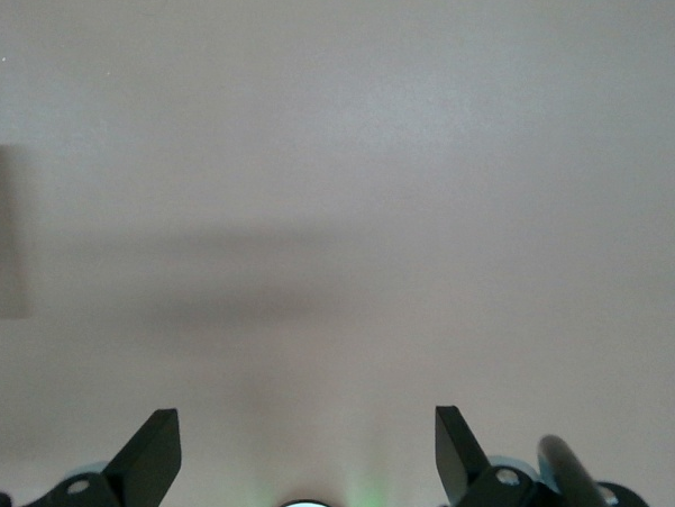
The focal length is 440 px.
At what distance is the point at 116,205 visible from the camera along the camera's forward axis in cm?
62.5

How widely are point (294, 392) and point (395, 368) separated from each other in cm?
16.3

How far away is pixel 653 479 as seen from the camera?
69.8 cm

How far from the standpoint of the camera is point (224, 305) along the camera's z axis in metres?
0.65

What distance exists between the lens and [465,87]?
1.919ft

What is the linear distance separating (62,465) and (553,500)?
84.8 centimetres

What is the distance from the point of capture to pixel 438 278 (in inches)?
25.13

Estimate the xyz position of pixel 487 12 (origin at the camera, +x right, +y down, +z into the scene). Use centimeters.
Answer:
(19.7, -31.5, 56.6)

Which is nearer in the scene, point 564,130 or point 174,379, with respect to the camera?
point 564,130

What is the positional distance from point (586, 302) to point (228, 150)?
0.57m

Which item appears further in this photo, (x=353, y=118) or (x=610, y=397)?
(x=610, y=397)

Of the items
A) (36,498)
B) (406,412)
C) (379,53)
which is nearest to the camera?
(379,53)

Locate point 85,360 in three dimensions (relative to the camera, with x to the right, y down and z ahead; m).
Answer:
(-0.395, 0.168, 0.675)

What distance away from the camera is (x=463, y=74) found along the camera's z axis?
0.58m

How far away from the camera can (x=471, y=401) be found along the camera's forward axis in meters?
0.68

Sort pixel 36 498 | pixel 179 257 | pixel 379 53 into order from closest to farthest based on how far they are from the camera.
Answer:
pixel 379 53
pixel 179 257
pixel 36 498

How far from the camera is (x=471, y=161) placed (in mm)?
604

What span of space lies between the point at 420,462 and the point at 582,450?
259 millimetres

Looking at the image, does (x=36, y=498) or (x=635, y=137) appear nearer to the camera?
(x=635, y=137)

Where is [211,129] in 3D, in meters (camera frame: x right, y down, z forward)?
(-0.175, -0.171, 0.602)

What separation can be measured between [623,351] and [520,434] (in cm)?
20.3

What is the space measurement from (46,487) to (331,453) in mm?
487

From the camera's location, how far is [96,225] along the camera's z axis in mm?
631
